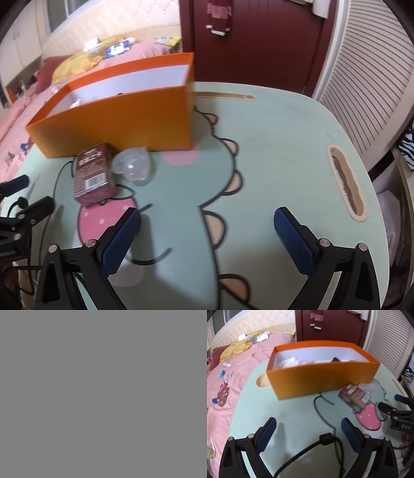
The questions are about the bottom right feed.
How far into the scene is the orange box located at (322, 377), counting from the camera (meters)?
0.135 meters.
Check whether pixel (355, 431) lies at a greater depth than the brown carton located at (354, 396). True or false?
False.
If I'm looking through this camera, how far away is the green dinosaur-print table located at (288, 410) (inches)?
5.5 inches.
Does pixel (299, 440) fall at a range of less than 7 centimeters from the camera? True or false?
False.
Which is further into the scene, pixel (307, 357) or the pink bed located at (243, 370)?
The pink bed located at (243, 370).
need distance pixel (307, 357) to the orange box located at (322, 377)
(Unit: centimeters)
12.6 centimeters.
